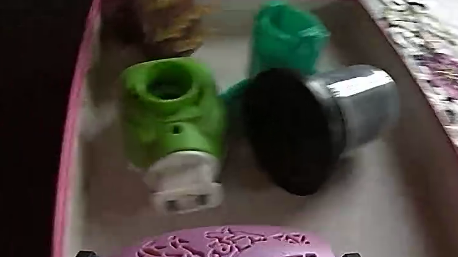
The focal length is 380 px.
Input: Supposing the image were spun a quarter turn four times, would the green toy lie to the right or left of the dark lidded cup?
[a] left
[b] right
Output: [a]
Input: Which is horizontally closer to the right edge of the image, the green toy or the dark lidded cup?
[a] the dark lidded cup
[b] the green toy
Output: [a]
